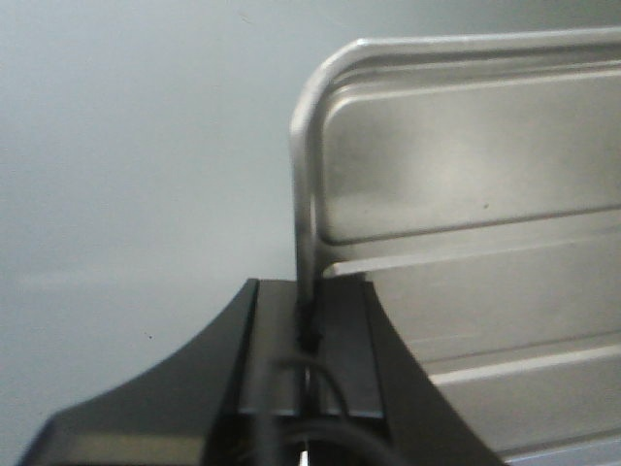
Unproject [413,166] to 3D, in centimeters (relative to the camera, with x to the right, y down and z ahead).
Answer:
(3.1, -1.2, 12.8)

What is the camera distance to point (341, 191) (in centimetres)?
12.5

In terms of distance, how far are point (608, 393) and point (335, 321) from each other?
0.422ft

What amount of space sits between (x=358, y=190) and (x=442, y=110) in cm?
3.0

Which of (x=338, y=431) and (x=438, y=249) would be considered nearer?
(x=338, y=431)

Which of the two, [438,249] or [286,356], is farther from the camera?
[438,249]

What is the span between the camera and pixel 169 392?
0.071 meters

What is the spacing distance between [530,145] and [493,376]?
0.257 feet

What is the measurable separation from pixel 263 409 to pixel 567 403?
5.46 inches

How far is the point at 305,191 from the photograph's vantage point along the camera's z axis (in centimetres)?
11.5

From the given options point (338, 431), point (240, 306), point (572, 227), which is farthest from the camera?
point (572, 227)

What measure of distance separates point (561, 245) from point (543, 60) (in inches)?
2.21

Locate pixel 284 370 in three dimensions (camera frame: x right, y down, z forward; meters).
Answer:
(-0.003, 0.029, 0.089)

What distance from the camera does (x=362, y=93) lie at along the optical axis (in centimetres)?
11.8

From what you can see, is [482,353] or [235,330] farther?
[482,353]

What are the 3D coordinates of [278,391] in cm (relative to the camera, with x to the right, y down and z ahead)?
(-0.3, 3.1, 8.3)

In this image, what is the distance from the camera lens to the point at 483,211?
14.0 cm

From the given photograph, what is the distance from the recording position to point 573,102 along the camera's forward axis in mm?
132

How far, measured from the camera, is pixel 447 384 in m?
0.158

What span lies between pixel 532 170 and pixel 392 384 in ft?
0.286

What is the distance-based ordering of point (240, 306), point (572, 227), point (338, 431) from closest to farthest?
point (338, 431)
point (240, 306)
point (572, 227)

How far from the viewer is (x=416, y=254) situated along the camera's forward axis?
13.6 centimetres

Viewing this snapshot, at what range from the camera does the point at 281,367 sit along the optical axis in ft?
0.293
